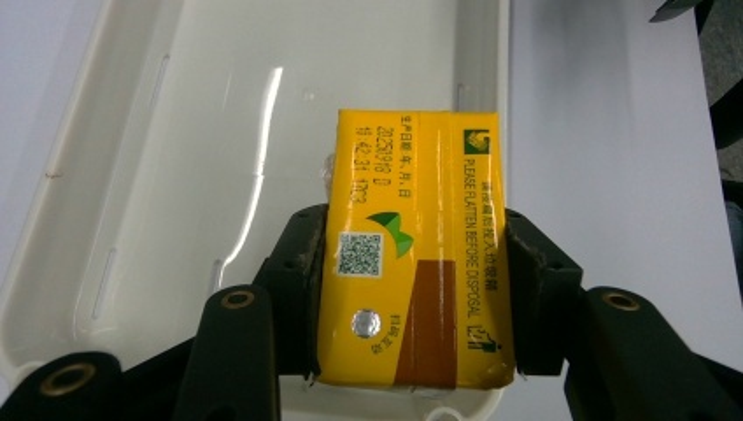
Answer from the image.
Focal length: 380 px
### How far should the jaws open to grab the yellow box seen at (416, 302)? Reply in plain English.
4.1 centimetres, roughly.

